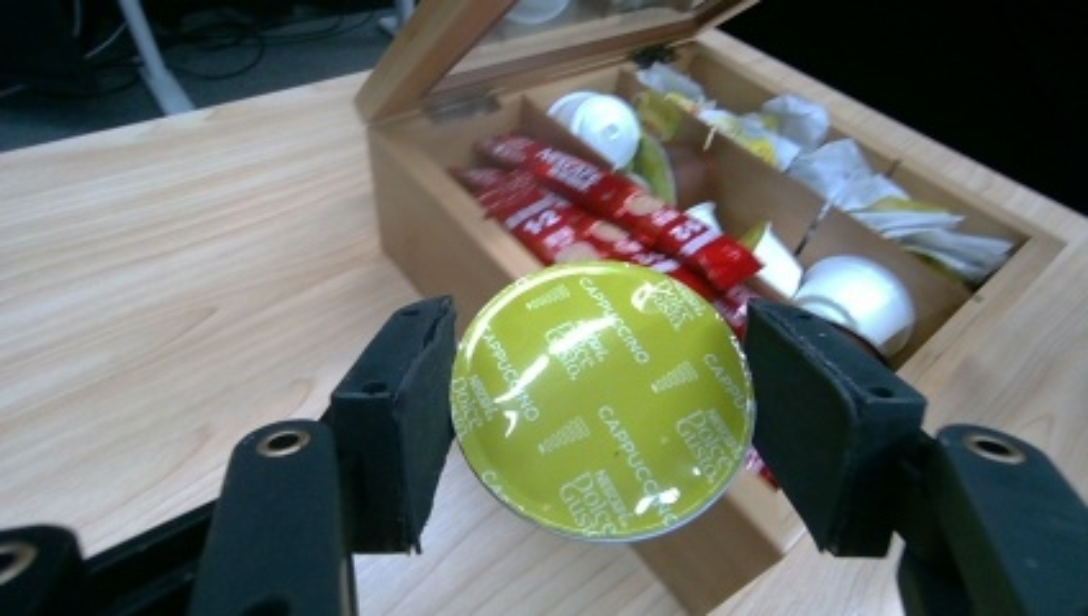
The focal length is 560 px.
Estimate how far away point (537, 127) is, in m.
0.278
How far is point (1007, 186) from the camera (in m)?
0.428
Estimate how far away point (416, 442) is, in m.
0.074
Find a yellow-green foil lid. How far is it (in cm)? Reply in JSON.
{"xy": [601, 383], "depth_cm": 8.6}
